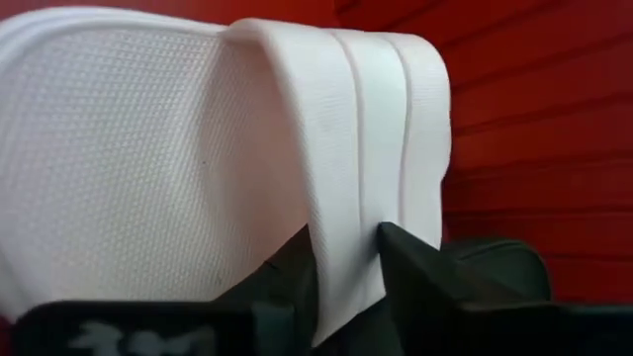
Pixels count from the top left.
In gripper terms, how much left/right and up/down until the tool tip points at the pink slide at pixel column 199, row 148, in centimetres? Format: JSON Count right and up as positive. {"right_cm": -5.1, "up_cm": 2.8}
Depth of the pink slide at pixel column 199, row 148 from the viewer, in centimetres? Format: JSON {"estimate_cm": 10.7}
